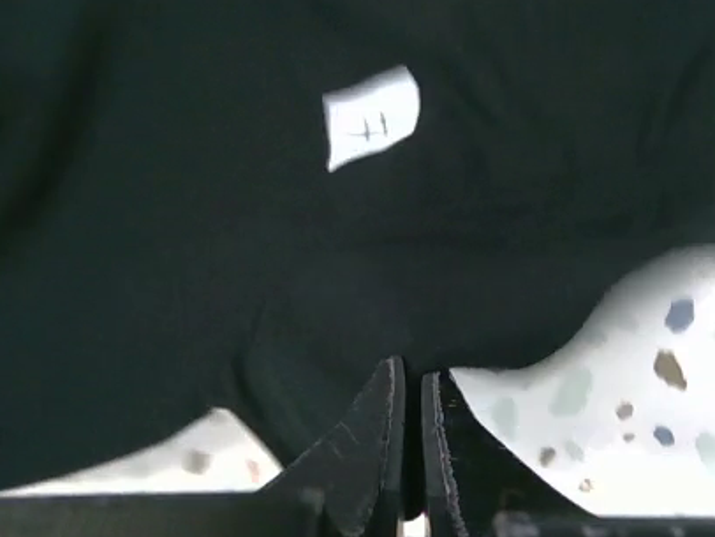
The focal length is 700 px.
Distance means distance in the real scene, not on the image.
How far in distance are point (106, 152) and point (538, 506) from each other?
45.5 cm

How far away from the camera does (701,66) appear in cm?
30.6

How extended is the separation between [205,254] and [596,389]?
0.232 metres

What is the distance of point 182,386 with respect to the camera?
1.371ft

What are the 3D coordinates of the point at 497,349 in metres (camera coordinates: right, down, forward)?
(0.067, 0.039, 0.328)

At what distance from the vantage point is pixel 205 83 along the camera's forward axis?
0.423 meters

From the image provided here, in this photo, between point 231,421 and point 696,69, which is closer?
point 696,69

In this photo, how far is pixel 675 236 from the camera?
1.009ft

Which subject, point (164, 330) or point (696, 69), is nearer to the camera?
point (696, 69)

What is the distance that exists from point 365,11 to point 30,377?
0.300m

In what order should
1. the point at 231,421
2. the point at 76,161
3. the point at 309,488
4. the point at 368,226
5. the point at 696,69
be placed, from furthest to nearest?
the point at 76,161 > the point at 231,421 > the point at 368,226 > the point at 696,69 > the point at 309,488

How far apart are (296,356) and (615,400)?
6.63 inches

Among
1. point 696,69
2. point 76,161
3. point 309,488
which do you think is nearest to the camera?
point 309,488

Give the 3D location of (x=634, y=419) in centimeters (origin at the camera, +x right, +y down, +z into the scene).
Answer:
(13.1, 7.1, 31.3)

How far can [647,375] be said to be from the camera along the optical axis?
0.312 meters

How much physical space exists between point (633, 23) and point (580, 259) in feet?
0.375

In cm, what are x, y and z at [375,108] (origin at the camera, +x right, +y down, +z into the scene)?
(1.0, -8.5, 37.4)

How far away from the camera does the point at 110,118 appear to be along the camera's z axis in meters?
0.450

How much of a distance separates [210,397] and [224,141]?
0.149 m

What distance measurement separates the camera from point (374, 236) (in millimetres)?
373

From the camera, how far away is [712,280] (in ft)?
0.988

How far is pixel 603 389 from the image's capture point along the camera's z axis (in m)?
0.320

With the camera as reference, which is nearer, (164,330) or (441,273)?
(441,273)
